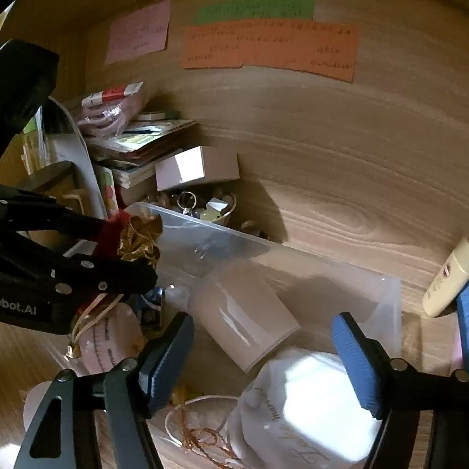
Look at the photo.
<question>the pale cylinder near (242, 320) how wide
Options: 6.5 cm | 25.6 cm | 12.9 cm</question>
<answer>6.5 cm</answer>
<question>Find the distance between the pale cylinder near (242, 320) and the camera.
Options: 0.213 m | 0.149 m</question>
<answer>0.149 m</answer>
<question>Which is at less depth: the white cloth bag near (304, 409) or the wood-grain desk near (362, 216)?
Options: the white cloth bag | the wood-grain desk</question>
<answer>the white cloth bag</answer>
